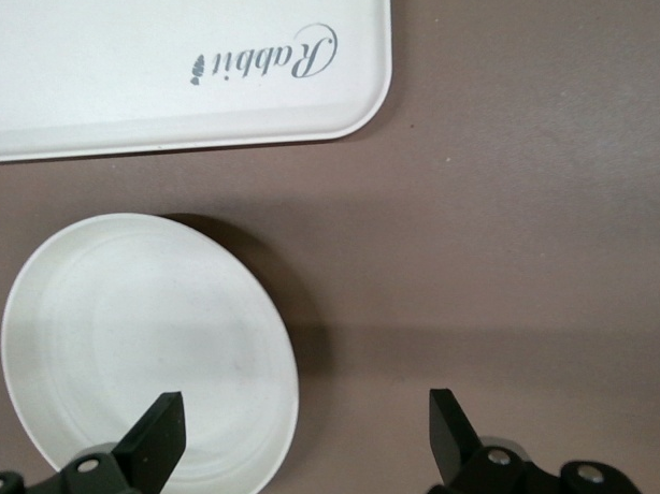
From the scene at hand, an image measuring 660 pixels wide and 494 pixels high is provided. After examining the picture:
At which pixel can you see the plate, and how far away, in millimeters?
[149,347], 273 millimeters

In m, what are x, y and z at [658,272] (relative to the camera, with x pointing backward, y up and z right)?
(-0.208, -0.013, 0.167)

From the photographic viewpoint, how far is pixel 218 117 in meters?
0.242

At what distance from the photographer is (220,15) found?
23.3 cm

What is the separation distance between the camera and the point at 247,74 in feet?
0.771

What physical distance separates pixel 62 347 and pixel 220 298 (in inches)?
4.85

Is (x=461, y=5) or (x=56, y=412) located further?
(x=56, y=412)

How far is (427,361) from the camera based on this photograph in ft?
0.784

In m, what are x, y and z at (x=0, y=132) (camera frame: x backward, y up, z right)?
(-0.273, 0.075, -0.216)

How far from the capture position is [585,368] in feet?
0.727

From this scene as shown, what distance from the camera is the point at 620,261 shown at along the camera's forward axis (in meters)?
0.211

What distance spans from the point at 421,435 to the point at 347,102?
0.197m

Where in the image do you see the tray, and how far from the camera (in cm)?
(182, 62), 24.2 cm

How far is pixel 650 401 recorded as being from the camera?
0.217 m

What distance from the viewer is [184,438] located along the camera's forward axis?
15.0 cm

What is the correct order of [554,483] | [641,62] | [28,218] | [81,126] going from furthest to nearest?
[28,218] > [81,126] > [641,62] > [554,483]

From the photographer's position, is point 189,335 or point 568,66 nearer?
point 568,66

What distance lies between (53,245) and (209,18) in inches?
6.41

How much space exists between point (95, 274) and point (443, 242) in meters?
0.219
